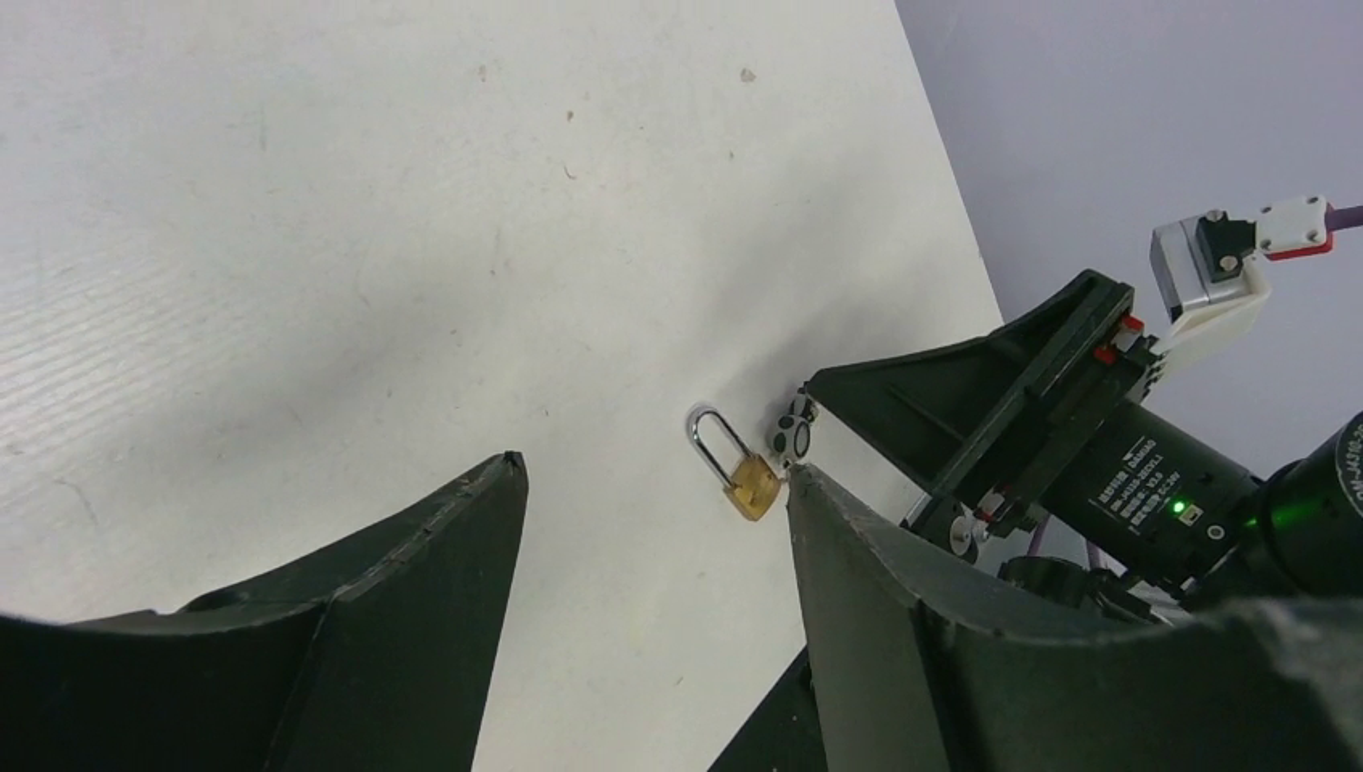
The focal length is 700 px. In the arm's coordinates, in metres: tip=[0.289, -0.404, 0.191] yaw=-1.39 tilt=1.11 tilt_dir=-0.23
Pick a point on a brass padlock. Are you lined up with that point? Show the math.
Brass padlock: pixel (749, 483)
Spot straight below the gripper: (397, 458)
Error right in the image: about 0.195 m
Error up in the image: about -0.014 m
Image right, in the arm's axes = (cos(yaw), sin(yaw)) = (cos(-1.39), sin(-1.39)) = (0.180, -0.984)
Image up, in the arm's axes = (-sin(yaw), cos(yaw)) = (0.984, 0.180)
Move = error right * image right + error up * image up = 0.195 * (0.180, -0.984) + (-0.014) * (0.984, 0.180) = (0.021, -0.194) m
New position = tip + move = (0.289, -0.404) + (0.021, -0.194) = (0.310, -0.598) m
Length of the move = sqrt(0.021^2 + (-0.194)^2) = 0.195 m
Lined up (within 0.02 m)? 0.195 >= 0.02, so no
